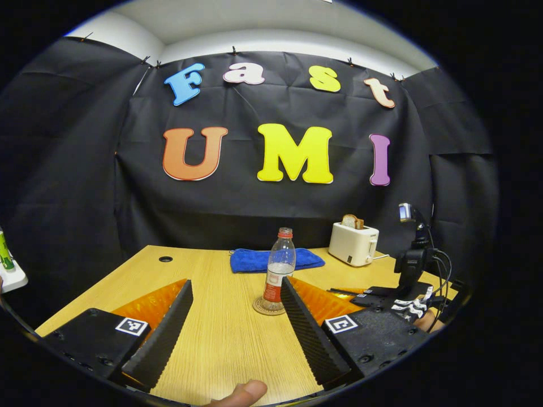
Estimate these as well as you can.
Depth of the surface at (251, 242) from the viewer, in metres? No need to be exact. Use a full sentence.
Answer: The depth of the surface at (251, 242) is 0.74 m.
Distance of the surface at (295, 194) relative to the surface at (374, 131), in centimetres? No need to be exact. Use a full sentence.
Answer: The Euclidean distance from the surface at (374, 131) to the surface at (295, 194) measures 62 cm.
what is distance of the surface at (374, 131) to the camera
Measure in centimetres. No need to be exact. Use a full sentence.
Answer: The camera sees the surface at (374, 131) at a depth of 80 cm.
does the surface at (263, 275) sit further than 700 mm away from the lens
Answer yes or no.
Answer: no
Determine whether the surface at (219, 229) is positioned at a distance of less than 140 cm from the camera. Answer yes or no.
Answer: yes
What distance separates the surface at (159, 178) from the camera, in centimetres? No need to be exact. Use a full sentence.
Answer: The surface at (159, 178) sits 65 cm from the camera.
